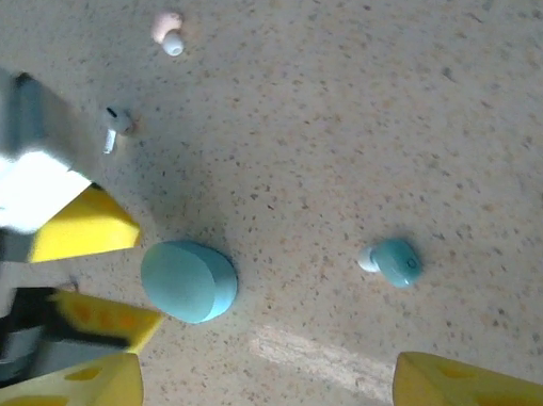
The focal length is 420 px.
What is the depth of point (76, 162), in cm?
13.6
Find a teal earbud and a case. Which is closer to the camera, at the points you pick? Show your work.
Teal earbud: at (393, 261), depth ≈ 17.6 cm
Case: at (188, 280), depth ≈ 22.7 cm
Depths: 17.6 < 22.7
Closer to the camera: teal earbud
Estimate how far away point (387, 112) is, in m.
0.186
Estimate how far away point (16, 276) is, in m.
0.388
